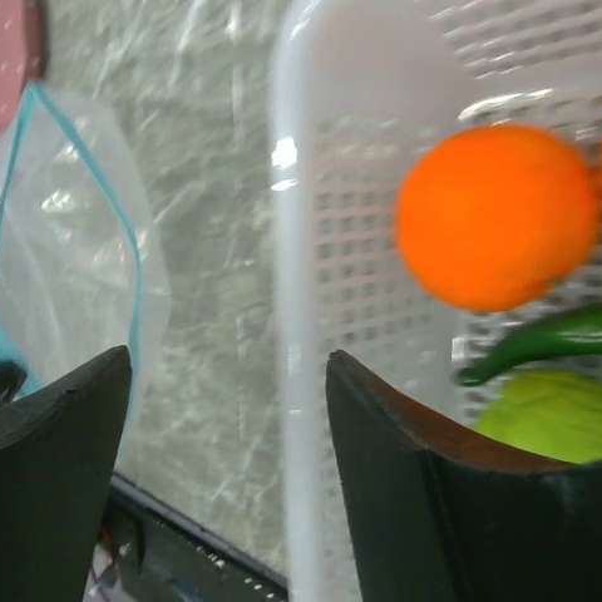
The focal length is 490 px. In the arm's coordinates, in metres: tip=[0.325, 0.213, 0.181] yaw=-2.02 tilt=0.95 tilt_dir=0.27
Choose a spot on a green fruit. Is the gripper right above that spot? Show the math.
Green fruit: at (568, 417)
Where the gripper would land: (416, 292)
Gap right in the image ≈ 0.073 m
Gap up in the image ≈ -0.035 m
Image right, in the arm's axes = (cos(yaw), sin(yaw)) = (cos(-2.02), sin(-2.02)) = (-0.434, -0.901)
Image up, in the arm's axes = (-sin(yaw), cos(yaw)) = (0.901, -0.434)
Move = gap right · image right + gap up · image up = 0.073 · (-0.434, -0.901) + (-0.035) · (0.901, -0.434) = (-0.063, -0.051) m
Target = tip + move = (0.325, 0.213) + (-0.063, -0.051) = (0.262, 0.162) m
Distance to move = √((-0.063)² + (-0.051)²) = 0.081 m
Lined up (within 0.02 m)? 0.081 ≥ 0.02, so no
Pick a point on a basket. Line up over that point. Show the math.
Basket: at (376, 78)
Where the gripper would land: (416, 292)
Gap right in the image ≈ -0.008 m
Gap up in the image ≈ 0.095 m
Image right, in the arm's axes = (cos(yaw), sin(yaw)) = (cos(-2.02), sin(-2.02)) = (-0.434, -0.901)
Image up, in the arm's axes = (-sin(yaw), cos(yaw)) = (0.901, -0.434)
Move = gap right · image right + gap up · image up = -0.008 · (-0.434, -0.901) + 0.095 · (0.901, -0.434) = (0.089, -0.034) m
Target = tip + move = (0.325, 0.213) + (0.089, -0.034) = (0.414, 0.179) m
Distance to move = √(0.089² + (-0.034)²) = 0.095 m
Lined up before the move (within 0.02 m)? 0.095 ≥ 0.02, so no
